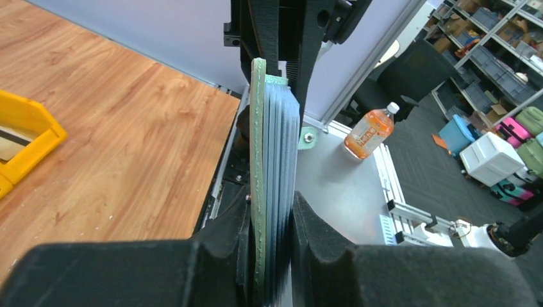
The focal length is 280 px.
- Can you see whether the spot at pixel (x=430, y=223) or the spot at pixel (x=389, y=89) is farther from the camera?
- The spot at pixel (x=389, y=89).
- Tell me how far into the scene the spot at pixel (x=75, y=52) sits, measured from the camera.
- 67.9 cm.
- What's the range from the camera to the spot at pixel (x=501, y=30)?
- 409.8 cm.
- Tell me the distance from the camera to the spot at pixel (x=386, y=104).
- 238.7 cm.
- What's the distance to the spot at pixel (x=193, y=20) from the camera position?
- 79.4 cm.
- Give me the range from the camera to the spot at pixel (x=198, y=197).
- 56.6 cm.
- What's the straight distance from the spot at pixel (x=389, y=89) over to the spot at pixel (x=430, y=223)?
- 197.1 cm.
